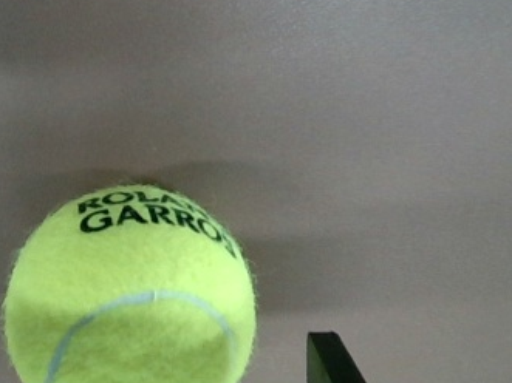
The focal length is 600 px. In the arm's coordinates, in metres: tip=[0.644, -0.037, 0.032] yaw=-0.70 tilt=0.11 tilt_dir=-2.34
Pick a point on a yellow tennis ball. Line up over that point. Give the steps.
Yellow tennis ball: at (132, 315)
Spot straight below the gripper: (131, 345)
Offset right in the image ≈ 0.002 m
Offset up in the image ≈ 0.021 m
Image right, in the arm's axes = (cos(yaw), sin(yaw)) = (cos(-0.70), sin(-0.70)) = (0.765, -0.644)
Image up, in the arm's axes = (-sin(yaw), cos(yaw)) = (0.644, 0.765)
Move = offset right · image right + offset up · image up = 0.002 · (0.765, -0.644) + 0.021 · (0.644, 0.765) = (0.015, 0.015) m
Goal = tip + move = (0.644, -0.037) + (0.015, 0.015) = (0.659, -0.022) m
Length of the move = √(0.015² + 0.015²) = 0.021 m
Lined up already (within 0.02 m)? 0.021 ≥ 0.02, so no
